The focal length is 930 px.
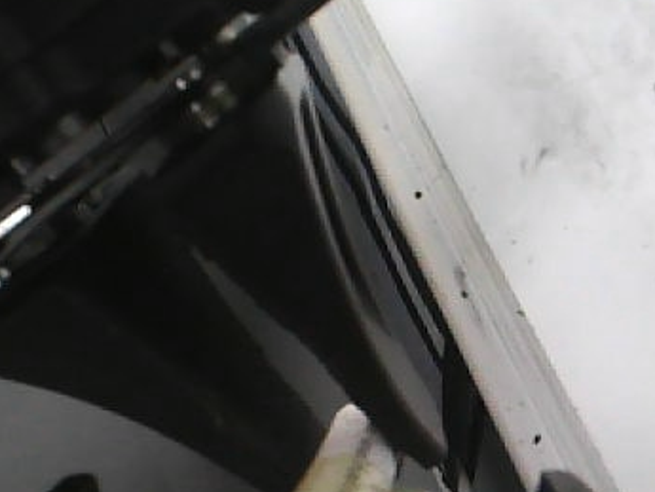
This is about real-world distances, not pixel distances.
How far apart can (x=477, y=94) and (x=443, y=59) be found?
0.019 meters

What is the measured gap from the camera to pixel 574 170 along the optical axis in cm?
22.6

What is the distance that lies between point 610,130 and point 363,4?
0.108 metres

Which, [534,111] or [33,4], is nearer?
[33,4]

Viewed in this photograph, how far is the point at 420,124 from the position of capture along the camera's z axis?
0.886 ft

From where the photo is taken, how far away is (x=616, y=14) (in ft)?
0.730

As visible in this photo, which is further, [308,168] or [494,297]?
[494,297]

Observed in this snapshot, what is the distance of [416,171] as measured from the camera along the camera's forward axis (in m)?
0.266

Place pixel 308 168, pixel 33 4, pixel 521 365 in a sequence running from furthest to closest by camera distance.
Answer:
pixel 521 365 → pixel 308 168 → pixel 33 4

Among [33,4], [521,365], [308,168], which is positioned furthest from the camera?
[521,365]

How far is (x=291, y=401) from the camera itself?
168 millimetres

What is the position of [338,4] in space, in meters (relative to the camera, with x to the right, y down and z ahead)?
(0.004, -0.077, 0.304)

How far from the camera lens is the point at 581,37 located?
230 mm

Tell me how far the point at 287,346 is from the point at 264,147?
5.4 centimetres

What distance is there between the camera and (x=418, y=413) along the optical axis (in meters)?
0.157

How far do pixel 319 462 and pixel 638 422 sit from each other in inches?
3.68

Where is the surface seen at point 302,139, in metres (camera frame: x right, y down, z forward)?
(-0.004, -0.015, 0.134)

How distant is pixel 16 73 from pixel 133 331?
0.045 metres

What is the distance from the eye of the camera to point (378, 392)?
149 mm

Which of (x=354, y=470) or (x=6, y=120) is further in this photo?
(x=354, y=470)

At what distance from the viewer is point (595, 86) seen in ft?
0.737

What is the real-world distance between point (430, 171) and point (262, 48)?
0.454 feet

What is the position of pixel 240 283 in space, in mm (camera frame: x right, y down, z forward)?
(-13, 6, 139)
